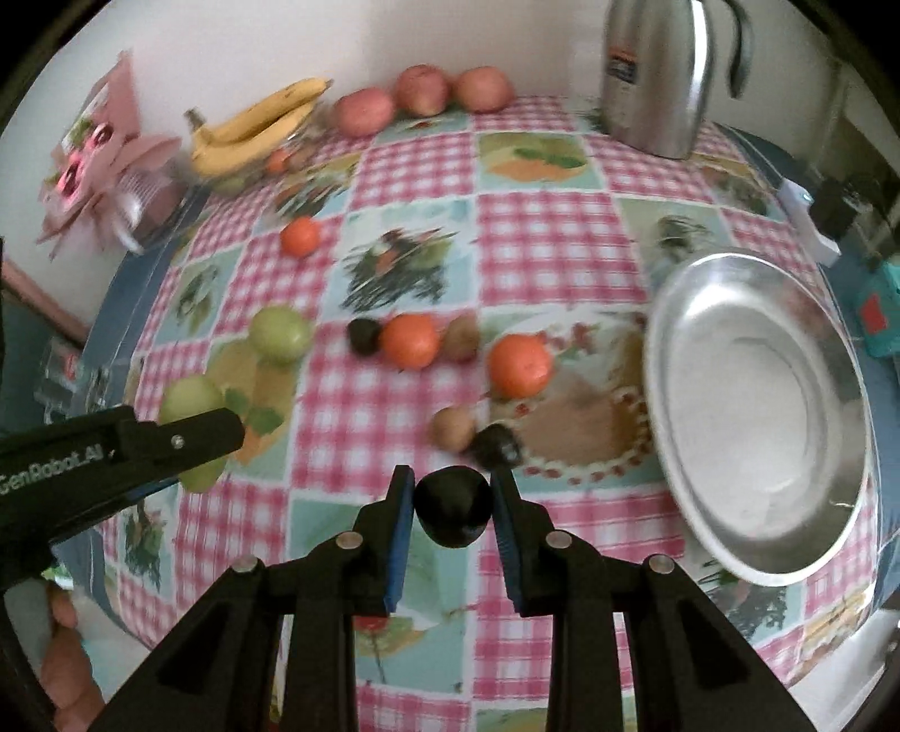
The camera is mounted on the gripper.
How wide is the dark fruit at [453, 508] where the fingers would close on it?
0.026 metres wide.
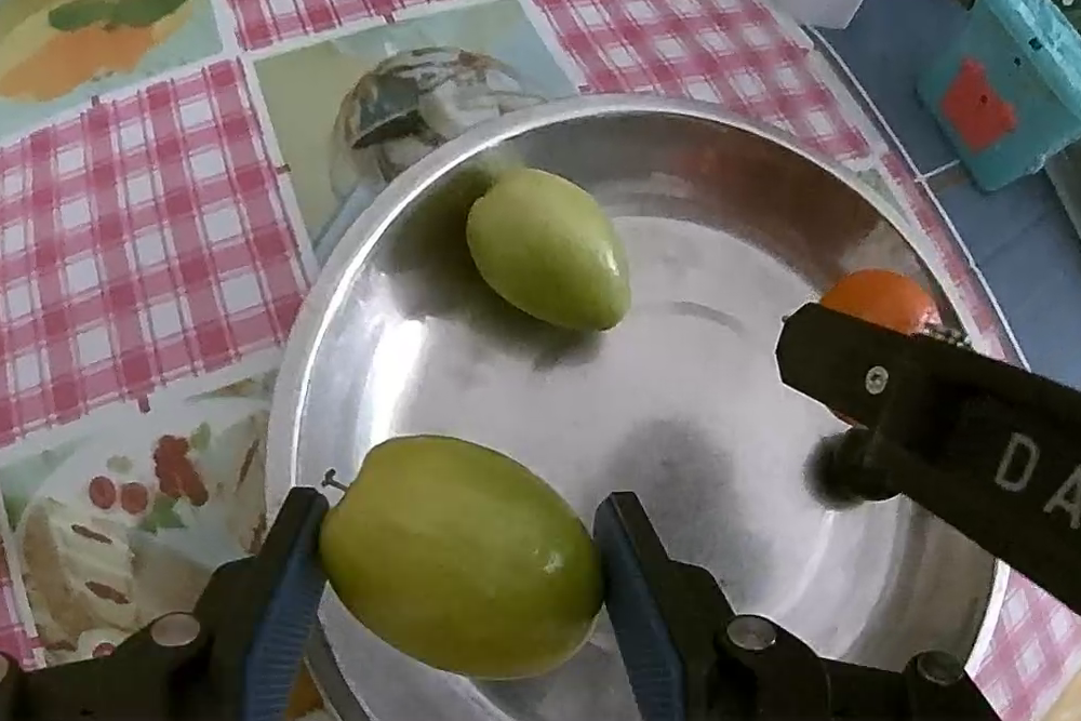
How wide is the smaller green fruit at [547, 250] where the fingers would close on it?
0.052 metres wide.
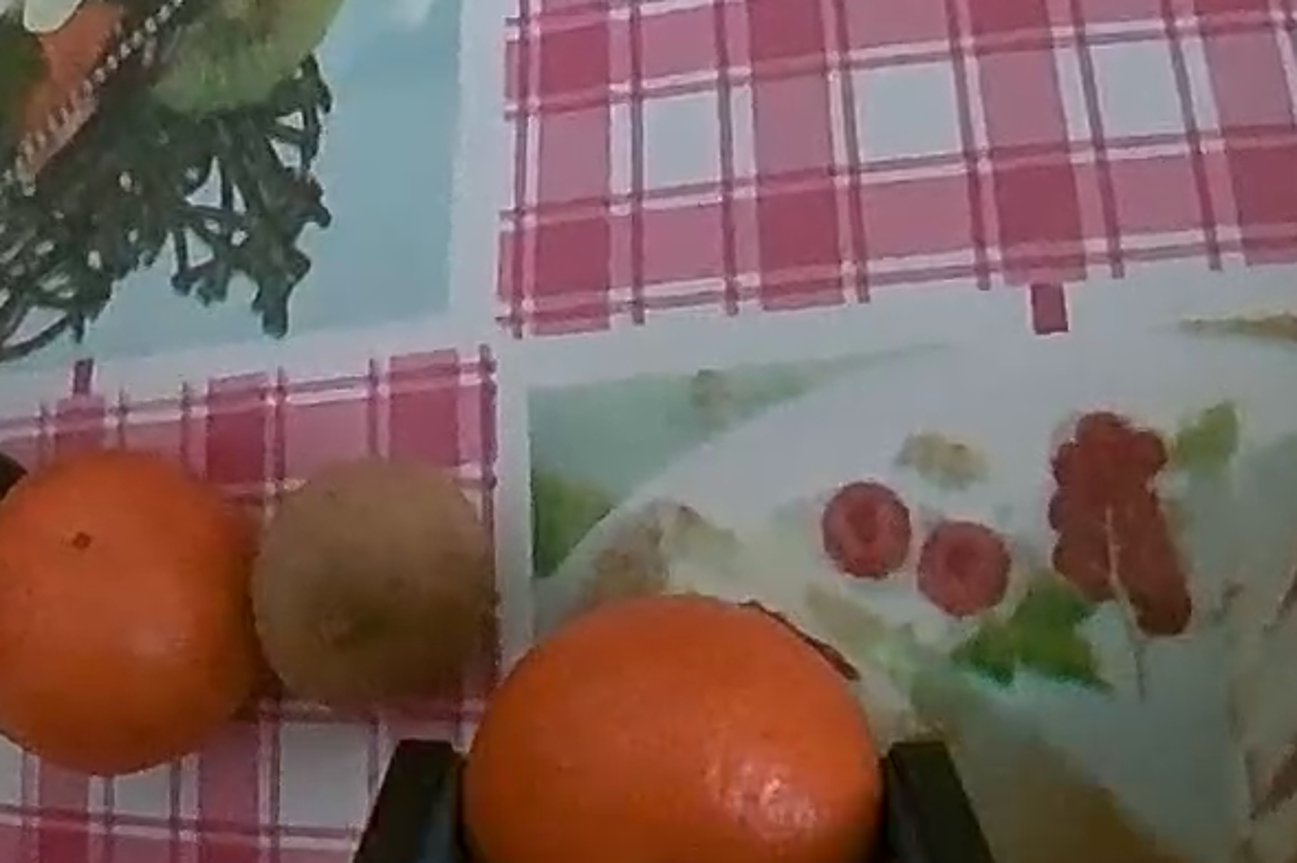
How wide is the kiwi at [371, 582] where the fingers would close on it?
0.024 metres wide.
